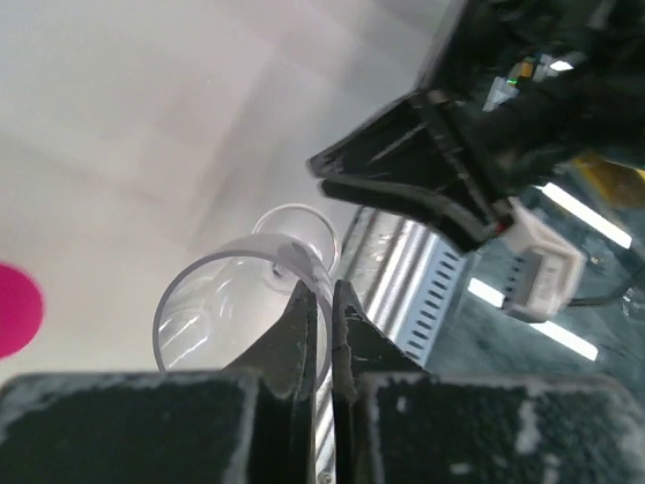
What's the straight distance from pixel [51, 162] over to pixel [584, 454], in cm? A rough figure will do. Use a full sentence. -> Going straight from pixel [51, 162] to pixel [584, 454] covers 41 centimeters.
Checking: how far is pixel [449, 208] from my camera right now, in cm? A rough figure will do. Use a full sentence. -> Pixel [449, 208] has a depth from the camera of 27 centimeters.
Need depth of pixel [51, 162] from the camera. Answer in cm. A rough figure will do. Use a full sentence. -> Pixel [51, 162] is at a depth of 36 centimeters.
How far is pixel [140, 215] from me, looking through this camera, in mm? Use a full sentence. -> From the viewpoint of this photo, pixel [140, 215] is 381 millimeters away.
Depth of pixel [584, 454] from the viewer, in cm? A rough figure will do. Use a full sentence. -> The distance from the camera to pixel [584, 454] is 3 centimeters.
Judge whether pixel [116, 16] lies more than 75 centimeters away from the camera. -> no
